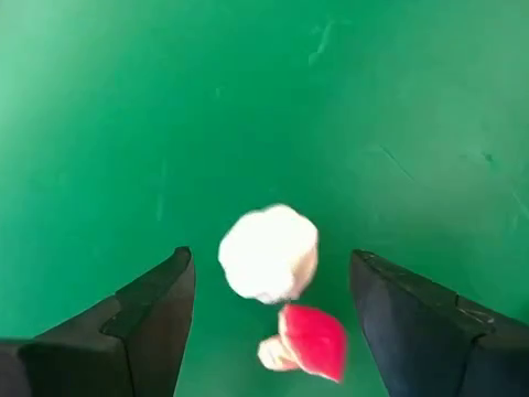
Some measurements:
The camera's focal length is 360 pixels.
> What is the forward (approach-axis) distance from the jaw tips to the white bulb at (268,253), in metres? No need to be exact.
Around 0.03 m.
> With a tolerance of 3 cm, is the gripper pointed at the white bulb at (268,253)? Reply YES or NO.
YES.
